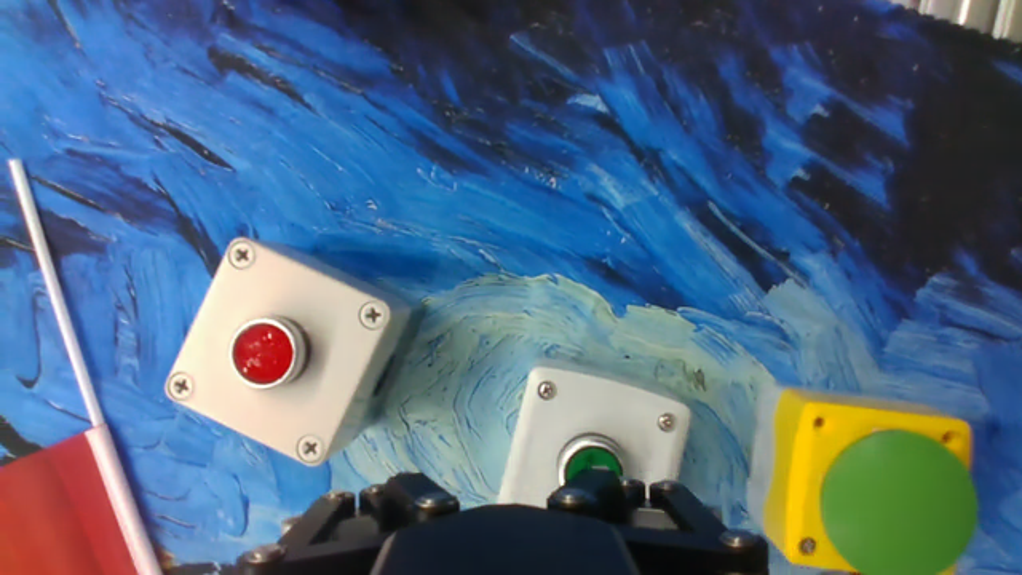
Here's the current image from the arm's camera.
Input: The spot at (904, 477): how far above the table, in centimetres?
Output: 8.4
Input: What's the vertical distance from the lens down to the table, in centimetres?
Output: 37.6
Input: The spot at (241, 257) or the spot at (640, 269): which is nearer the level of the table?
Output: spot at (640, 269)
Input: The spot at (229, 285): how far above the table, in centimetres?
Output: 8.1
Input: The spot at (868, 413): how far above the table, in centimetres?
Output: 6.5
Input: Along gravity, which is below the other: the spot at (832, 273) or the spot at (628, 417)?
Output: spot at (832, 273)
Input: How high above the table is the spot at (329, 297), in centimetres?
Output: 8.2
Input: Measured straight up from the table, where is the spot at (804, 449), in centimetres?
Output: 6.6
